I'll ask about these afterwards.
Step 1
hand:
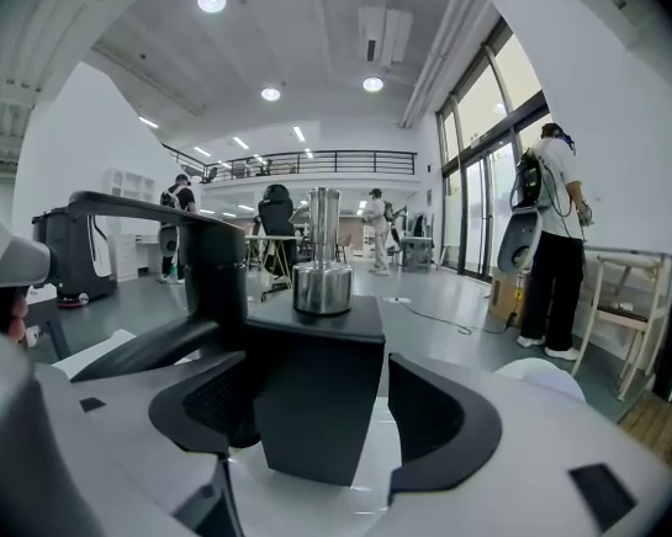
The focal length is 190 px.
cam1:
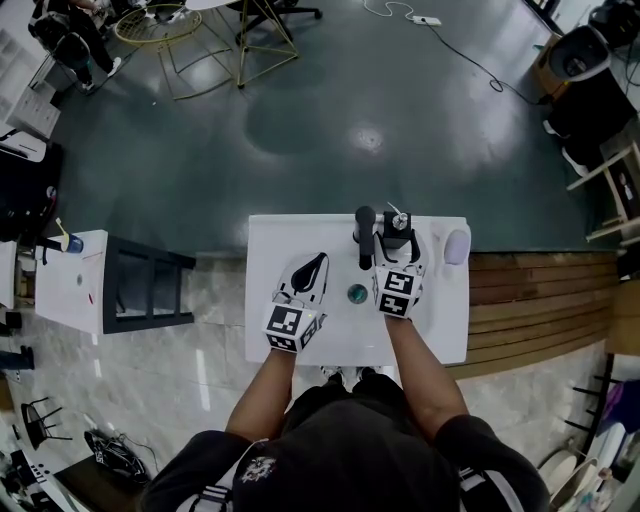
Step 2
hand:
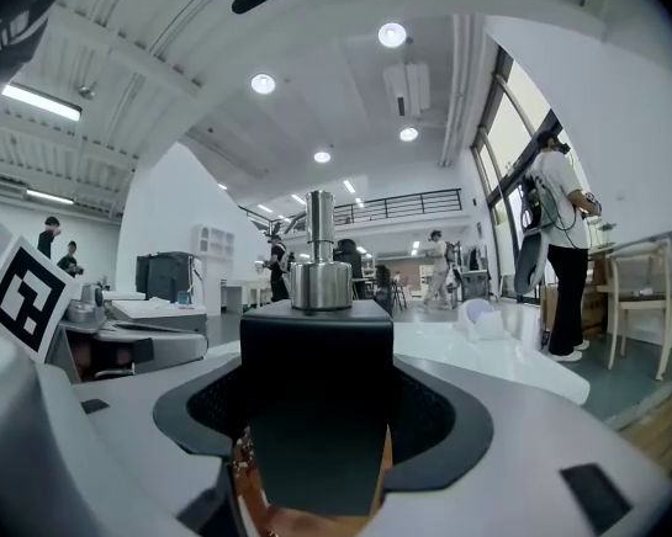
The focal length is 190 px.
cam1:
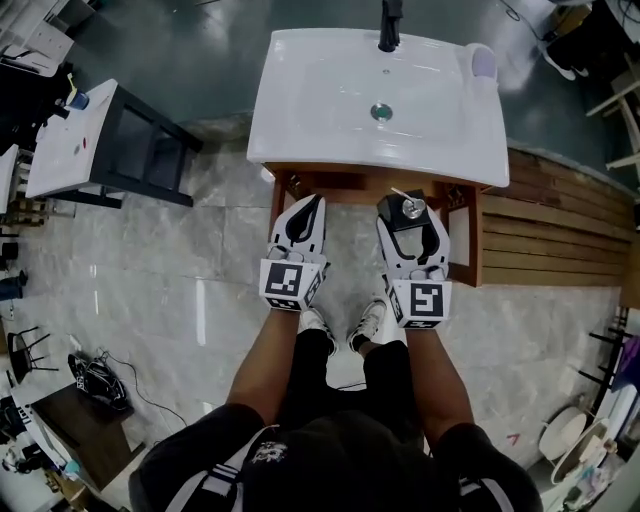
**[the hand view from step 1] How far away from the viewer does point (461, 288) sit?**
2.54 meters

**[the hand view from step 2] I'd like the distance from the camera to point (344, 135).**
5.31 meters

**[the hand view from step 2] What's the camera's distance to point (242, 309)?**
3.79 meters

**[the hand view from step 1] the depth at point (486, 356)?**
0.93 meters

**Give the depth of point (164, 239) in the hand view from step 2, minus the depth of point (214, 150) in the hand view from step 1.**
-3.10 meters

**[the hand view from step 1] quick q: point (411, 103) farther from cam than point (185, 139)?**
no

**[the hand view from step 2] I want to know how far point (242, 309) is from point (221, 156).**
5.90 meters

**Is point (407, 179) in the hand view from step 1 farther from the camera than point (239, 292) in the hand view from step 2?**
yes

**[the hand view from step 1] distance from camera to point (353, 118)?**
5.04 meters

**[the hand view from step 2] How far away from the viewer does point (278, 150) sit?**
5.83 meters

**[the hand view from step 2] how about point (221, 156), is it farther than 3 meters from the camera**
yes

